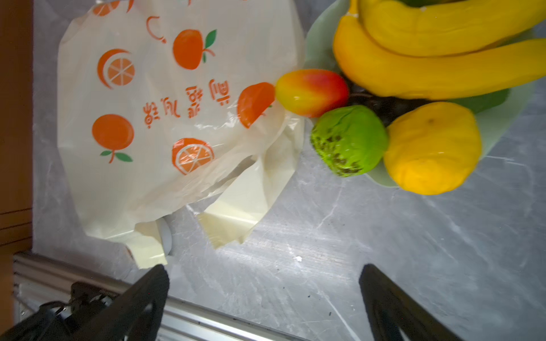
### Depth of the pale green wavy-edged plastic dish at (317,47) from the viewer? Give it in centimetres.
It's roughly 24.0 centimetres from the lens.

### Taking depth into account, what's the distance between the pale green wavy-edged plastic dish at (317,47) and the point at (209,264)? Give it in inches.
It's about 14.4 inches.

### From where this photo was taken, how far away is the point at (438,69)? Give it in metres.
0.164 metres.

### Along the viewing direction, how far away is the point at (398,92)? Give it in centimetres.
Estimated at 18.0 centimetres.

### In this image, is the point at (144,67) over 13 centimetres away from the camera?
Yes

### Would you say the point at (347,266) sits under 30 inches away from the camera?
Yes

